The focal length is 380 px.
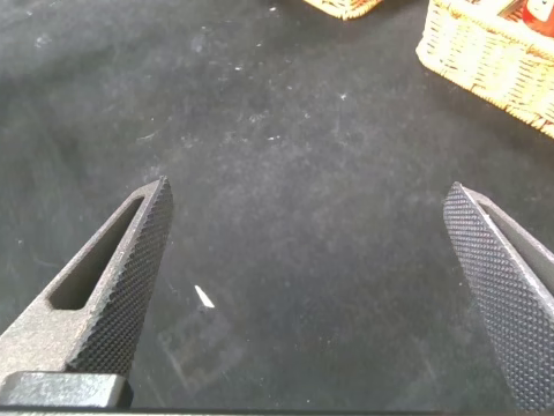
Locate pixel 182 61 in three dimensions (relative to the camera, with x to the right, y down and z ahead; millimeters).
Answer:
(-100, -156, 403)

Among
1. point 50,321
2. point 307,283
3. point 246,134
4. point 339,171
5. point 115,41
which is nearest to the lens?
point 50,321

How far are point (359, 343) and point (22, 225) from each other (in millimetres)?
309

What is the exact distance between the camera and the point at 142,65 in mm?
412

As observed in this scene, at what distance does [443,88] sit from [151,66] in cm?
29.7

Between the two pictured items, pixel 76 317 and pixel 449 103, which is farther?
pixel 449 103

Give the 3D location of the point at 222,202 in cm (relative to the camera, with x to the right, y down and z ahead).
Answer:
(-4.5, -0.4, 31.0)

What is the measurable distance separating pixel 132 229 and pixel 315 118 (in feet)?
0.830

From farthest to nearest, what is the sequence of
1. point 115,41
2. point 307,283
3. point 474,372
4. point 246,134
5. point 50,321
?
1. point 115,41
2. point 246,134
3. point 307,283
4. point 474,372
5. point 50,321

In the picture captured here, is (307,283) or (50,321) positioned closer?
(50,321)

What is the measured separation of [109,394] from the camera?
0.068 m

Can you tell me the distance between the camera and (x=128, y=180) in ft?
1.114

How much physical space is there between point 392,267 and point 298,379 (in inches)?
3.86

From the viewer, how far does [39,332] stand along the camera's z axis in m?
0.078

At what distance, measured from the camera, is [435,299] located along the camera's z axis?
244 mm

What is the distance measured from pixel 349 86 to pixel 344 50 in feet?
0.156

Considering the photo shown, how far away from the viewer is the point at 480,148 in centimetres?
28.6

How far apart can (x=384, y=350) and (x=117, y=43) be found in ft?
1.417

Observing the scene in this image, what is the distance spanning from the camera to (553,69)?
0.805ft

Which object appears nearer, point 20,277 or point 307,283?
point 307,283

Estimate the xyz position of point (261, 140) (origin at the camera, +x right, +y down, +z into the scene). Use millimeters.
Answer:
(-14, -60, 333)

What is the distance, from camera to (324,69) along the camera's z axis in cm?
35.7

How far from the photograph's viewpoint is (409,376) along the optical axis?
0.743 ft
